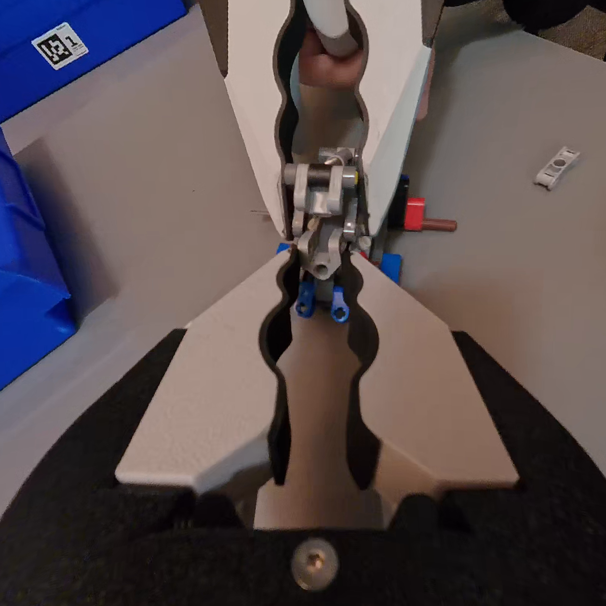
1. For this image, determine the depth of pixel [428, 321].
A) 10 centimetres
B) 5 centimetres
A)
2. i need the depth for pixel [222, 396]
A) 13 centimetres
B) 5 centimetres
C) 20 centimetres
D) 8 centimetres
D)
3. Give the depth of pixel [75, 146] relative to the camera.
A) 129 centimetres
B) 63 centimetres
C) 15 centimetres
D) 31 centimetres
D)
